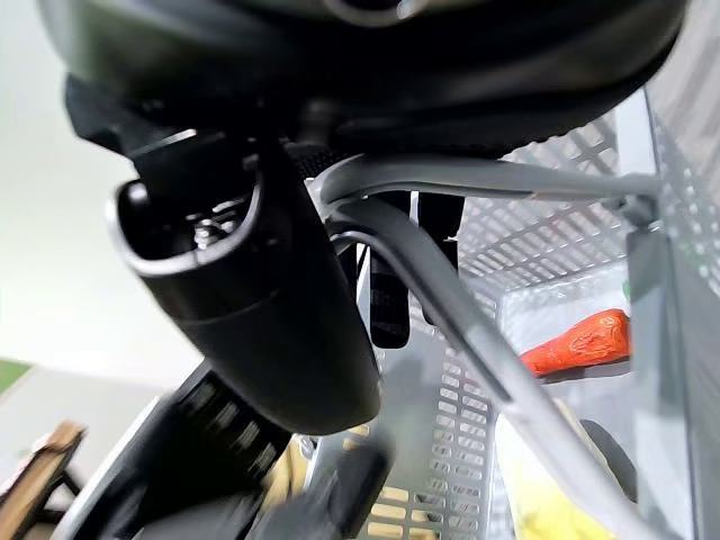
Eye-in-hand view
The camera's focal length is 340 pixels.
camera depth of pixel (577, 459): 9.9 centimetres.
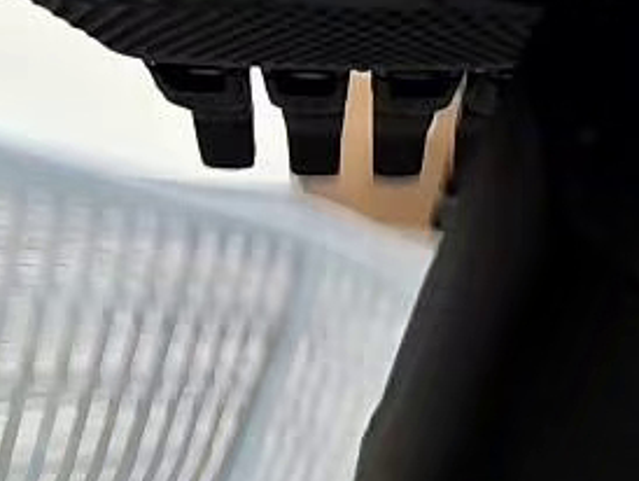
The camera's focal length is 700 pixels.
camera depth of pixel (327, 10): 7.2 centimetres.
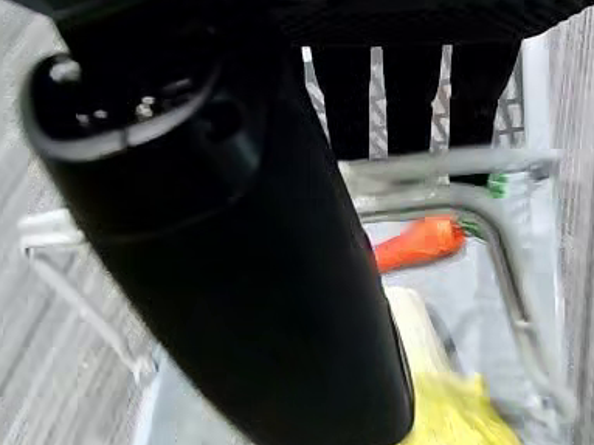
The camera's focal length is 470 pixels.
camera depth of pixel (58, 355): 78.6 centimetres.
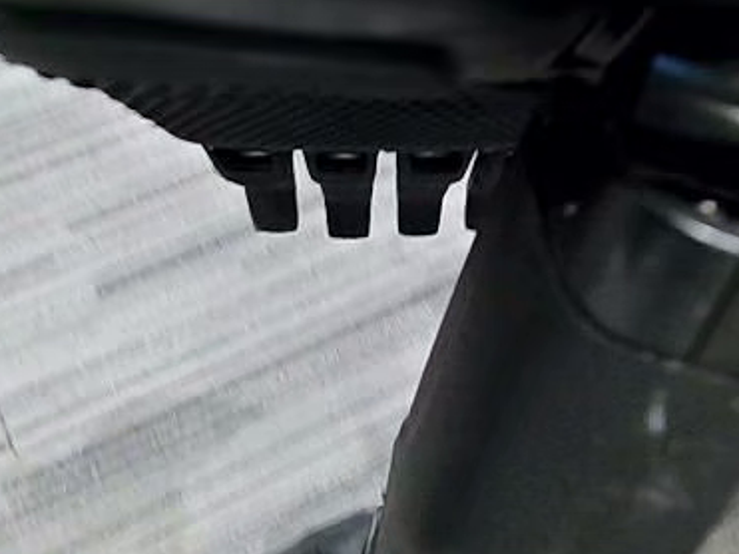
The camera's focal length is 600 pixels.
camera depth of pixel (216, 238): 63.1 centimetres.
